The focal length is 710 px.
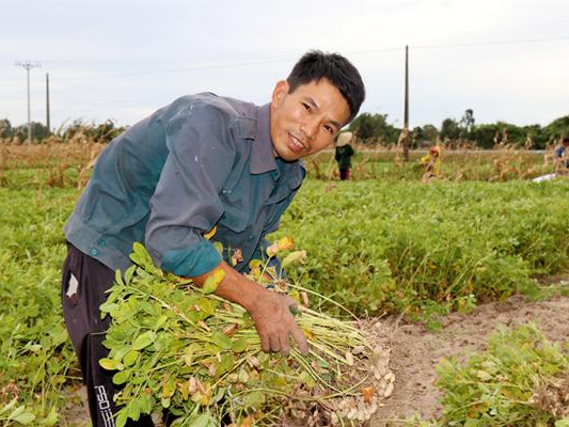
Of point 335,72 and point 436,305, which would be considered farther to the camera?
point 436,305

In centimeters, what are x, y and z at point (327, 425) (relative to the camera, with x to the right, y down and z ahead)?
(12, 60, 200)

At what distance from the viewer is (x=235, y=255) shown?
2220 millimetres

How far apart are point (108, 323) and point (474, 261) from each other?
3.98 meters

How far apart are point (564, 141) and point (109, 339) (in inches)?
765

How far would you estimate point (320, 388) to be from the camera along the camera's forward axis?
1.97 metres

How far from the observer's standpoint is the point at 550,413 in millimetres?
2551

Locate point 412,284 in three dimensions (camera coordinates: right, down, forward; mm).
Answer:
(1012, 561, 5574)

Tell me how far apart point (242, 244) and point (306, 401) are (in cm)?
66

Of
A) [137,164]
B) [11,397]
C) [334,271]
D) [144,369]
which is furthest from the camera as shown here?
[334,271]

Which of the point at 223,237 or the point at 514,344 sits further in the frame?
the point at 514,344

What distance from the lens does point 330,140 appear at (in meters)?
2.23

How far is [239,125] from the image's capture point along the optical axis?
215cm

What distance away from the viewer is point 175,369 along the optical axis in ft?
6.37

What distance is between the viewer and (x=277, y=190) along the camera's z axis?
2491mm

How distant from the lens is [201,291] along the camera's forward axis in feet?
6.51

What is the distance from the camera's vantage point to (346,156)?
53.8 ft

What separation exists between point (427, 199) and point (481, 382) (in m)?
6.82

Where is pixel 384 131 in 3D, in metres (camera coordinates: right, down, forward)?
(4.98, -4.06, 35.05)

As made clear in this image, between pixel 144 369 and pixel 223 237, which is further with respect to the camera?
pixel 223 237

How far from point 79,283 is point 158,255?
1.85ft

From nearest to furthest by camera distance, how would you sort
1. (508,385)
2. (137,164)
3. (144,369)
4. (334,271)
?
(144,369) < (137,164) < (508,385) < (334,271)

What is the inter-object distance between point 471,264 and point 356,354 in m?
3.84
